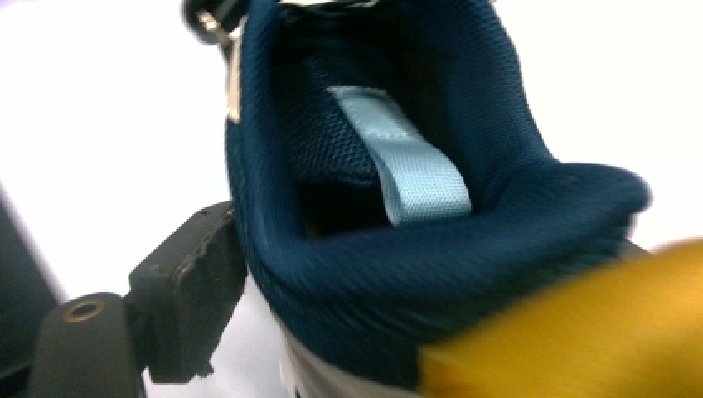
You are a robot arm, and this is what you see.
Can you tell if the point at [17, 231] is more than 30 centimeters away from the camera? Write 1 for yes and 0 for no. 0
Can you tell if the point at [581, 45] is more than 30 centimeters away from the camera? Write 1 for yes and 0 for no. 0
Can you tell if the point at [101, 75] is more than 10 centimeters away from the camera? Write 1 for yes and 0 for no. 1
Can you tell if the point at [43, 286] is more than 37 centimeters away from the camera? Write 1 for yes and 0 for no. 0
Can you tell if the point at [24, 165] is more than 30 centimeters away from the camera? Write 1 for yes and 0 for no. 0
Can you tell if the point at [20, 272] is more than 24 centimeters away from the camera? Write 1 for yes and 0 for no. 0
How far off is the point at [50, 276] from whoever took this picture? Tell me briefly. The point at [50, 276] is at a depth of 15.0 centimeters.
